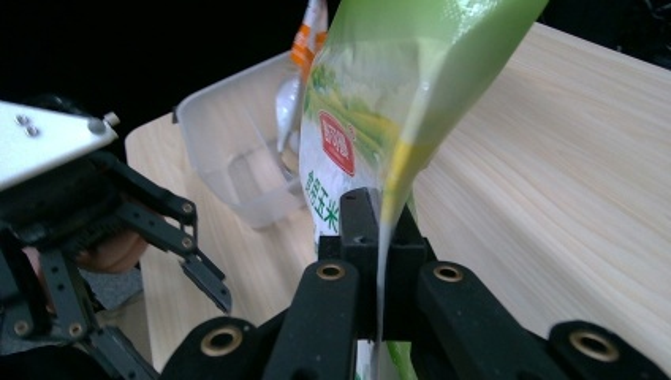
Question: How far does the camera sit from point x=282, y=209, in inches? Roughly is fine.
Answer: About 13 inches

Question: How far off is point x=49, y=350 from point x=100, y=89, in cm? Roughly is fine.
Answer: About 75 centimetres

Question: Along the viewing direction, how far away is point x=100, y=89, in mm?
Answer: About 894 millimetres

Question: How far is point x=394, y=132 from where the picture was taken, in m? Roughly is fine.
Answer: About 0.08 metres

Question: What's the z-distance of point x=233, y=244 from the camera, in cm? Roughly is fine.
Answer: About 35 centimetres

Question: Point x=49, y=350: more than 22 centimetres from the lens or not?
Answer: Yes

